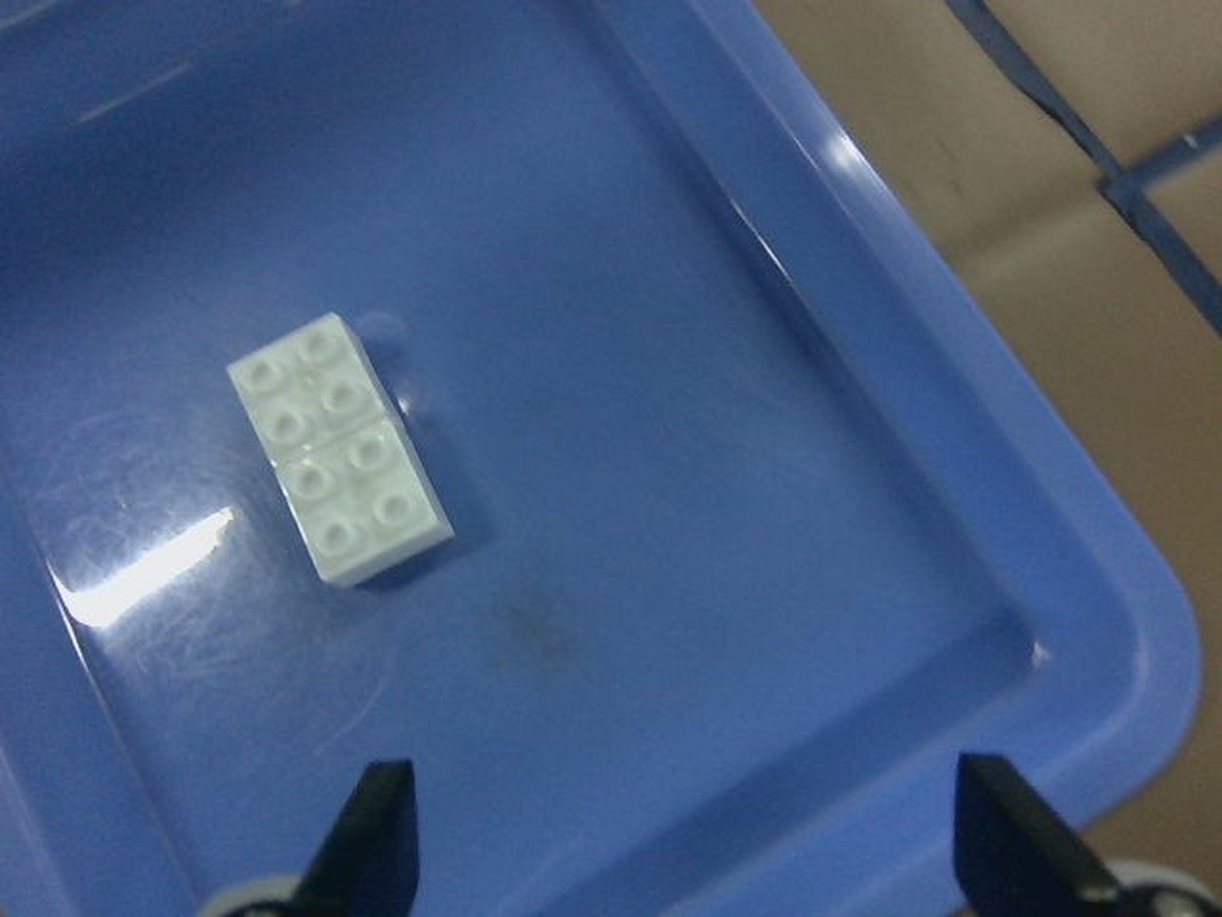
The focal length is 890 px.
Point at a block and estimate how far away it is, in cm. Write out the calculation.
Location: (325, 419)
Endpoints: (282, 336), (391, 564)
Span in the image = √((391 - 282)² + (564 - 336)²) = 253 px
Physical span ≈ 6.7 cm
Distance = focal length × physical span / span in the image = 890 × 6.7 / 253 = 23.6 cm
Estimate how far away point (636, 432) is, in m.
0.245
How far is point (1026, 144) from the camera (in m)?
0.264
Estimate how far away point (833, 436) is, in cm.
24.3
